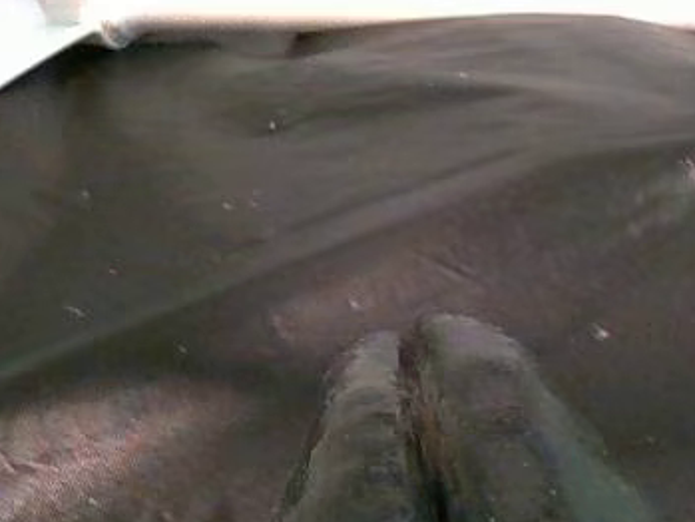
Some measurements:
I'd like the distance from the camera to pixel [516, 387]. A rough figure will do. -> 7 cm
From where this photo was taken, how far away is pixel [311, 485]? A rough figure will do. -> 6 cm
Less than 6 cm between the lens and pixel [407, 369]? True or false? -> false
